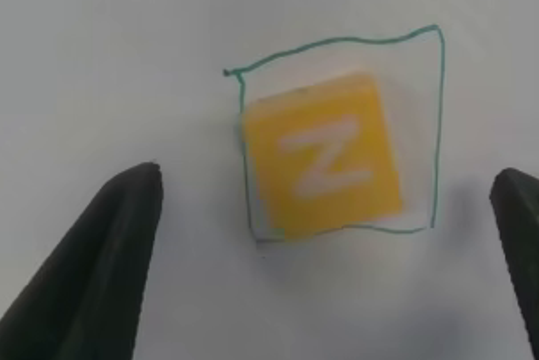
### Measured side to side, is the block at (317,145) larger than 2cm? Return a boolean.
true

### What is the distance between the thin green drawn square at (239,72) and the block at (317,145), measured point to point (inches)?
1.0in

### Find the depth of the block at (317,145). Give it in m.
0.125m

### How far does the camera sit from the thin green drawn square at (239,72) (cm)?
13.3cm

